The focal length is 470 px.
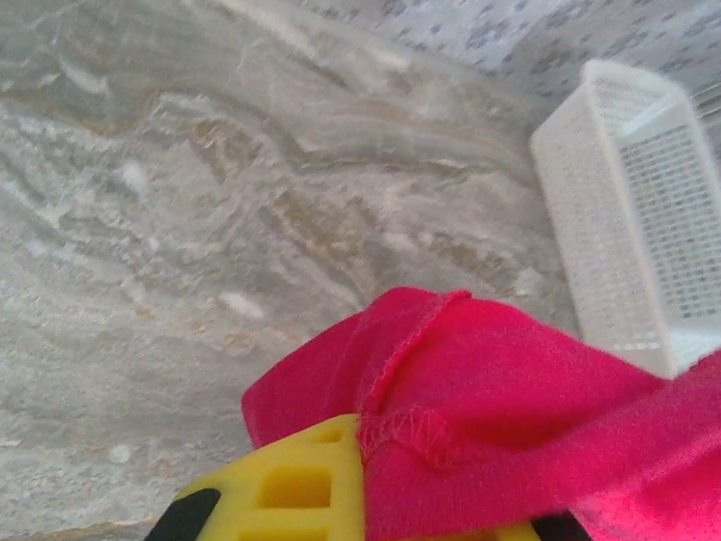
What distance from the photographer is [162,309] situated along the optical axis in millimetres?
295

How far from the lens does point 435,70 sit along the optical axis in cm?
49.6

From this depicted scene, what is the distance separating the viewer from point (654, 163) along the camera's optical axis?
627 mm

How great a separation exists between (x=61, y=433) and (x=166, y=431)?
0.054 metres

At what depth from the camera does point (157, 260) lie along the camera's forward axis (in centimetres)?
30.0

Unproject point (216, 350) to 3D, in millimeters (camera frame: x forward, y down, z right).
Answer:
(308, 53, -95)

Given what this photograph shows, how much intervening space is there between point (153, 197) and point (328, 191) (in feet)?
0.447

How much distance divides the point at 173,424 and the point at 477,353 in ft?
0.820

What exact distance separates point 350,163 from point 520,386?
1.134 feet

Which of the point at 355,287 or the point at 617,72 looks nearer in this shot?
the point at 355,287

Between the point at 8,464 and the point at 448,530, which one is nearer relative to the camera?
the point at 448,530

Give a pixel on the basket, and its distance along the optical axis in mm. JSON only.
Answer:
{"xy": [641, 206], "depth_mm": 641}

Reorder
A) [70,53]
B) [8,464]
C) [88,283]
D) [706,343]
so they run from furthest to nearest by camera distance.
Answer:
[706,343]
[70,53]
[88,283]
[8,464]

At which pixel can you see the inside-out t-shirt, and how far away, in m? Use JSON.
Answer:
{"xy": [498, 421], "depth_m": 0.076}

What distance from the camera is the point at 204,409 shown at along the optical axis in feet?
0.970

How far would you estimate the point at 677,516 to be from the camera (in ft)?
0.232

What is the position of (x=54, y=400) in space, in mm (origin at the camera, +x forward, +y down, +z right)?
(254, 72, -168)

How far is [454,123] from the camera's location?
1.620 ft

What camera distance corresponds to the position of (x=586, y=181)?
48.1cm
